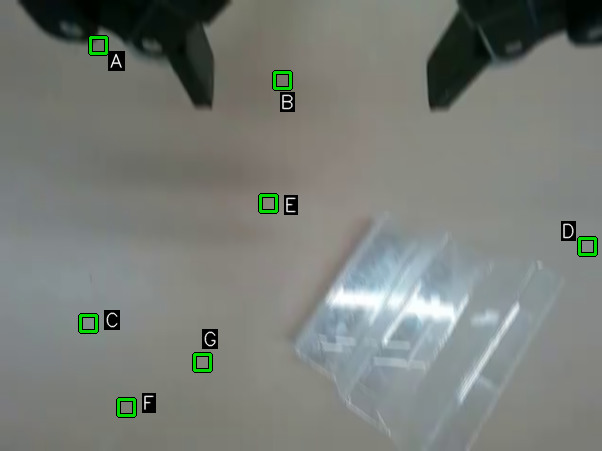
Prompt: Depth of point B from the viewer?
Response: Approx. 626 mm.

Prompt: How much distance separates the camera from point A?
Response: Approx. 633 mm.

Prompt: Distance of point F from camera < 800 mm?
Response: Yes.

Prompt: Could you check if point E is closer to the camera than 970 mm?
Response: Yes.

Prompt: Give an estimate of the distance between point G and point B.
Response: Approx. 480 mm.

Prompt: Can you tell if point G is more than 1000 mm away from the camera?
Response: No.

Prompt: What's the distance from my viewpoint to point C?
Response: Approx. 569 mm.

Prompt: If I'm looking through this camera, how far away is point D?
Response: Approx. 589 mm.

